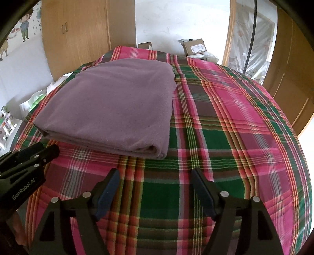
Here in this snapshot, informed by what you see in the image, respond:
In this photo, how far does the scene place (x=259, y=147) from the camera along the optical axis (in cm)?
14.3

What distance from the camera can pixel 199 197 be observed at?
0.294ft

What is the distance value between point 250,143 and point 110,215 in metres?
0.211

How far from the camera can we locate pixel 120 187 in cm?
11.4

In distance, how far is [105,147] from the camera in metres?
0.129

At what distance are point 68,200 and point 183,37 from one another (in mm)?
1392

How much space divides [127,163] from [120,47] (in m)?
0.469

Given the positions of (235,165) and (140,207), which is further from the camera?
(235,165)

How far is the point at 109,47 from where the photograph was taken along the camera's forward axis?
0.637m

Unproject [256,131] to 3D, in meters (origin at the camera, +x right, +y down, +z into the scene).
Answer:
(0.184, -0.011, 0.165)

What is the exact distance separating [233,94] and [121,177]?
0.991 ft

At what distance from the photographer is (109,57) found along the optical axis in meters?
0.363

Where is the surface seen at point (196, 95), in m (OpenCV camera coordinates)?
(0.081, -0.085, 0.224)

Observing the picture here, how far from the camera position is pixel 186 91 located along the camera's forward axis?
0.234 meters

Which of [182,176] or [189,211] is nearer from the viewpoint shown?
[189,211]

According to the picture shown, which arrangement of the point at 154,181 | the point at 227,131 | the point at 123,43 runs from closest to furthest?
the point at 154,181 → the point at 227,131 → the point at 123,43

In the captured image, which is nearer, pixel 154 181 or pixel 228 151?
pixel 154 181

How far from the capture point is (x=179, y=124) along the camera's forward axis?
0.171 m

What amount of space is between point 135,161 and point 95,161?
0.052m

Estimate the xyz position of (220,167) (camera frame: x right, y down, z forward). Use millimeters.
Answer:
(78, 35, 127)

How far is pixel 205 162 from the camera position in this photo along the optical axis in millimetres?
132

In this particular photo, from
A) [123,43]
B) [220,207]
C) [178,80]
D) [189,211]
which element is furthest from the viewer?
[123,43]

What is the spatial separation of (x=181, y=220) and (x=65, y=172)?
0.485 ft
